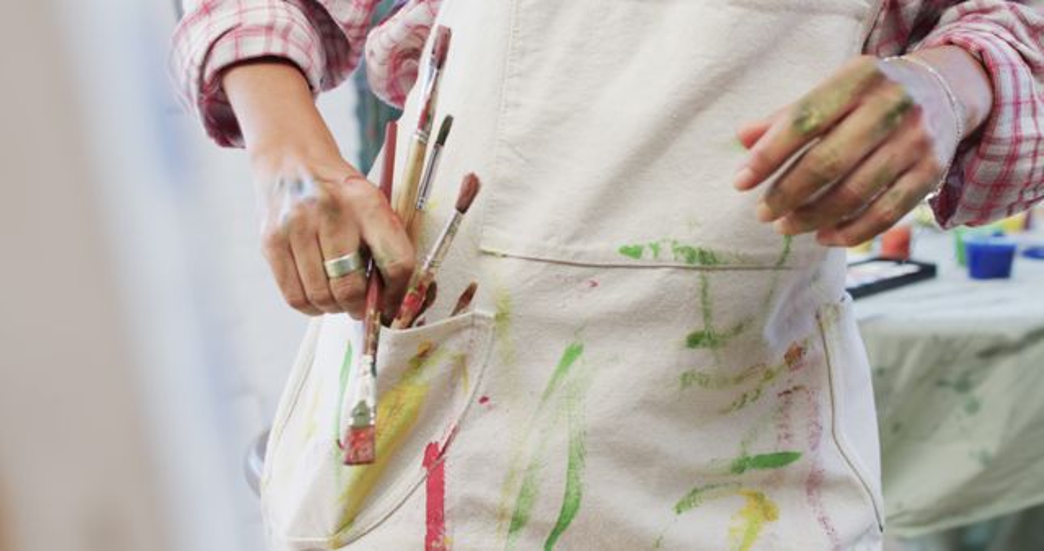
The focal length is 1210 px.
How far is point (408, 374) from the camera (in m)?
0.71
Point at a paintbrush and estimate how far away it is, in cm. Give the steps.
Position in the image: (371, 331)
Edge pixels: (358, 462), (390, 123)
Span in pixels = sqrt((390 - 358)^2 + (462 - 123)^2) = 341 px
True span ≈ 18.7 cm
Depth = focal length * true span / span in pixels = 1210 * 18.7 / 341 = 66.4 cm
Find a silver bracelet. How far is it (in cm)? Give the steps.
Position in the image: (953, 110)
Edge pixels: (922, 59), (942, 189)
Span in pixels = sqrt((942 - 922)^2 + (189 - 59)^2) = 132 px
True span ≈ 7.7 cm
Depth = focal length * true span / span in pixels = 1210 * 7.7 / 132 = 70.6 cm
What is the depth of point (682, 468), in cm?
74.2
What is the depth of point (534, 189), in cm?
71.0
